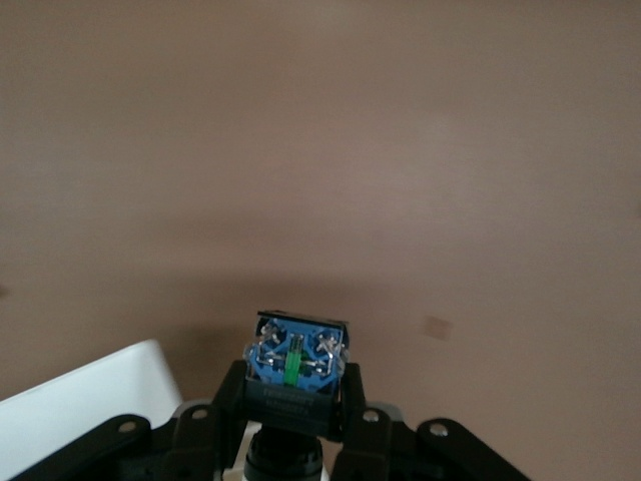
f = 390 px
The range from the camera to the button located at (295,367) is 0.133 meters.
Along the viewing axis, pixel (479,182) lies beyond pixel (338,350) by 0.318 meters.
Relative to the camera, pixel (454,378) sits at a depth of 0.465 meters.
